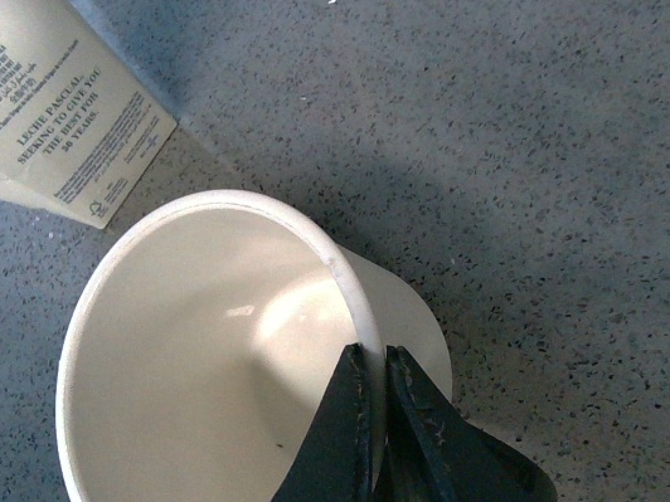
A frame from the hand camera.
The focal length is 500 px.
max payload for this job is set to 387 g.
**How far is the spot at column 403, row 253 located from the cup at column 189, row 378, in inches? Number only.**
4.2

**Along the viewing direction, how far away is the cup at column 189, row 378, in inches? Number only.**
6.4

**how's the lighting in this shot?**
fairly soft, with some shadows and a bright patch

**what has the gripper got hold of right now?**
its black fingers are on the rim of an off-white cup.

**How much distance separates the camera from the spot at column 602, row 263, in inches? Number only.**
7.9

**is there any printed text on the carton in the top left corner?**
yes, there's dark text printed on it.

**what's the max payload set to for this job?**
the max payload is set to 387 g.

